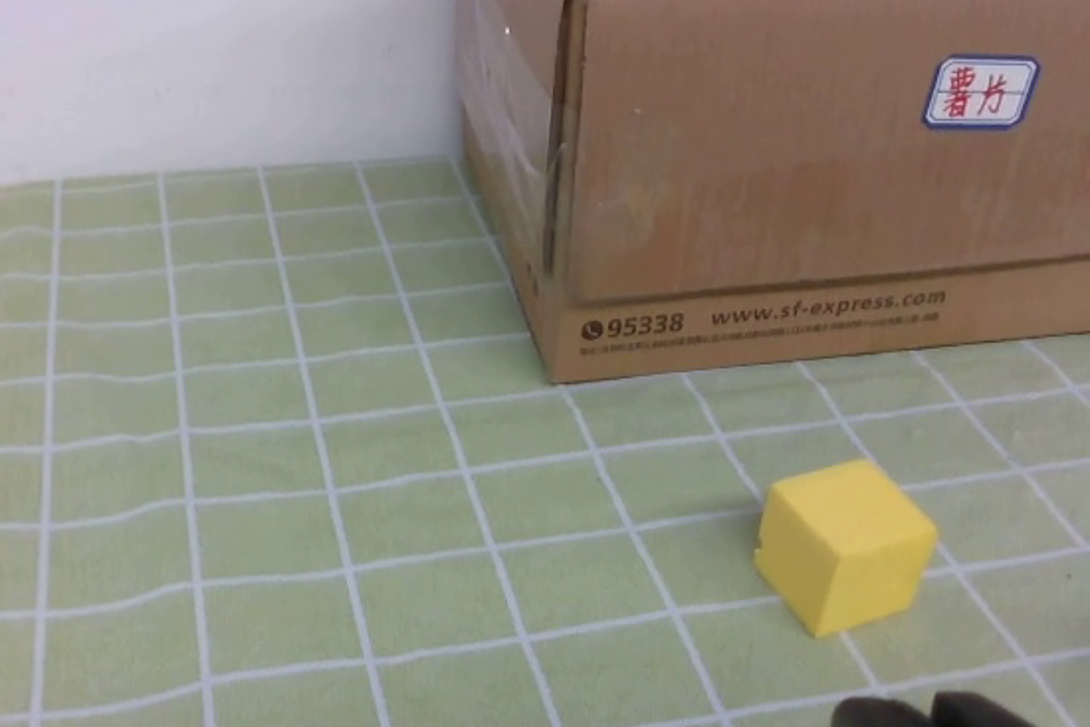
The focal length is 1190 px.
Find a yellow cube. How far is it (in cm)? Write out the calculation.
Position in the image: (845, 549)
Endpoints: (761, 572), (926, 517)
Size in the image = √((926 − 761)² + (572 − 517)²) = 174 px
True size ≈ 5.3 cm
Depth = focal length × true size / size in the image = 1190 × 5.3 / 174 = 36.2 cm
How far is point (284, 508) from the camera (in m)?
0.412
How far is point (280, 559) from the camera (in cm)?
39.3
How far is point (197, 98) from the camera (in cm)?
58.5
